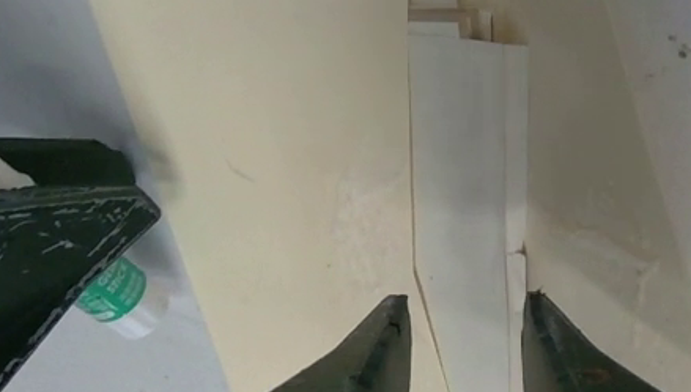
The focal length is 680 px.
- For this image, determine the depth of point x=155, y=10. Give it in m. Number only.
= 0.188
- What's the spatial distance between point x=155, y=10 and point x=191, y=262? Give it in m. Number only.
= 0.081
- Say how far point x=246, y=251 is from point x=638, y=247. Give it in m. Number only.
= 0.118
